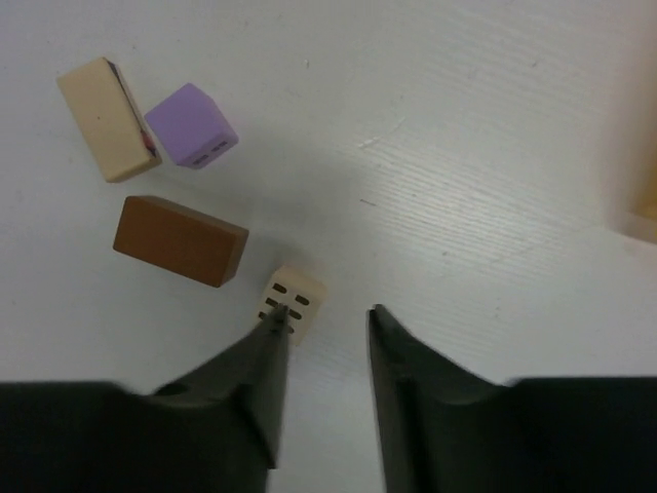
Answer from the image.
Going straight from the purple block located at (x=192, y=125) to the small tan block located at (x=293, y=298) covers 0.098 m.
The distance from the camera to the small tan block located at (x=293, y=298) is 0.204 m.
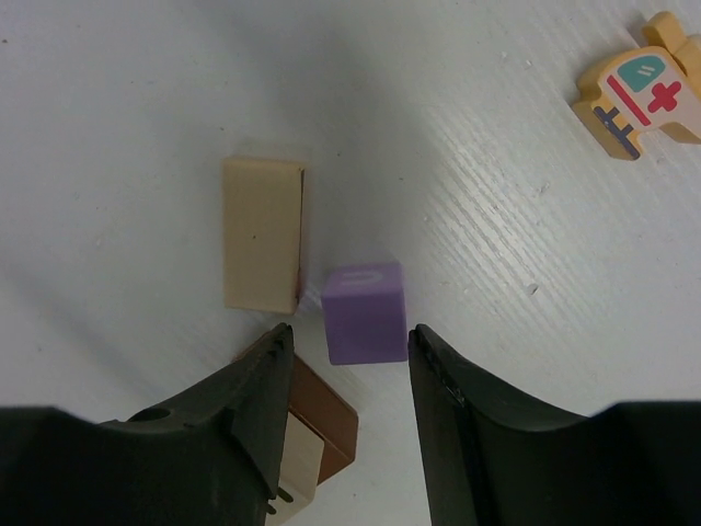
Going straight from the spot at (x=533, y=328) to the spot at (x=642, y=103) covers 0.093 m.
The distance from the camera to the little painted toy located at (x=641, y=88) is 0.140 m.
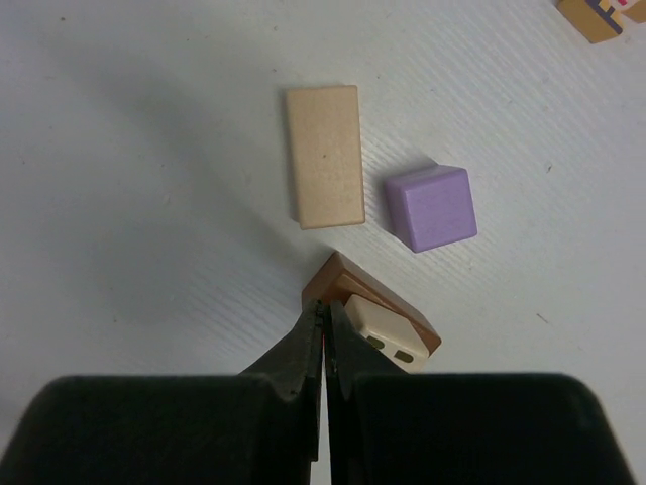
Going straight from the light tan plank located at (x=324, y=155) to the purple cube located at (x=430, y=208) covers 0.049 m.
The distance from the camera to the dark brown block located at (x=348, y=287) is 0.168 m.
